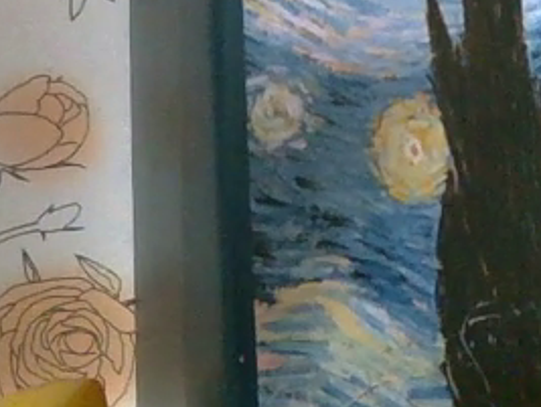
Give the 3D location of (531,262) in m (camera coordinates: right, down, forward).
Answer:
(0.030, 0.007, 0.088)

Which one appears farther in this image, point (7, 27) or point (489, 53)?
point (7, 27)

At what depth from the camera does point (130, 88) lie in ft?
0.496

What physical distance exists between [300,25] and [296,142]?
0.041 feet

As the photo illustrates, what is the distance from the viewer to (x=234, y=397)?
3.06 inches

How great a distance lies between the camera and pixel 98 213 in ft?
0.487

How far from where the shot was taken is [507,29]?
3.49 inches

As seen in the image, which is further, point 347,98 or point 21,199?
point 21,199

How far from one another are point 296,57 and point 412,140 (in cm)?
1.5

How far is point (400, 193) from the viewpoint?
83 mm

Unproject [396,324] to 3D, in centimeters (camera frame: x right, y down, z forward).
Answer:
(1.3, 1.3, 8.2)

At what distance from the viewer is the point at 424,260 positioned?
8.4cm

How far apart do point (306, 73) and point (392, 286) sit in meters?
0.024

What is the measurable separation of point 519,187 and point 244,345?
0.117 ft

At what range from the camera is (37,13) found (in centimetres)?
14.8

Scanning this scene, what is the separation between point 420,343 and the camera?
83 mm

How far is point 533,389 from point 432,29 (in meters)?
0.042

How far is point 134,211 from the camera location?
0.485 feet

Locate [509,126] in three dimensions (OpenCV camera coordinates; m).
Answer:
(0.027, -0.009, 0.088)
